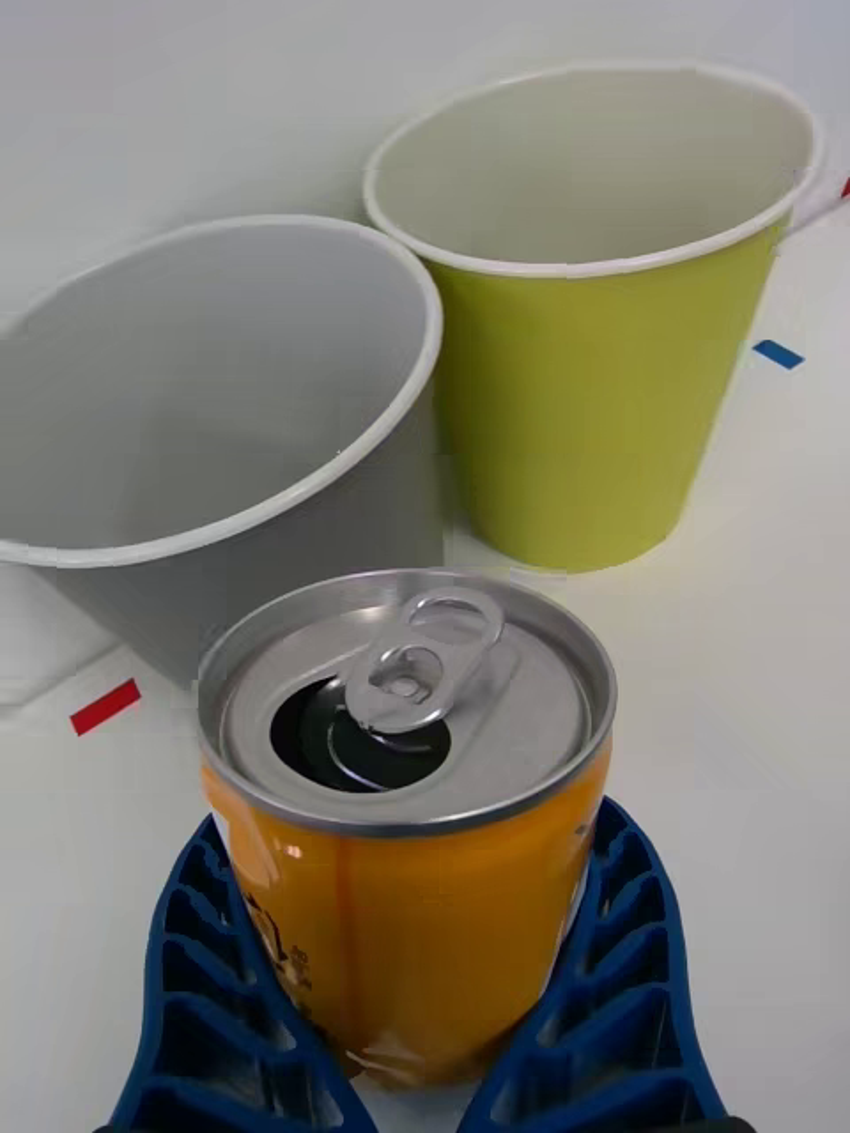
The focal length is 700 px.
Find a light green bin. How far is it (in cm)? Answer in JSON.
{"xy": [597, 277], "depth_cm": 26.7}
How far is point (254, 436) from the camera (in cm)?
40.9
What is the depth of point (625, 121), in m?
0.387
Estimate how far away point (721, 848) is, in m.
0.347
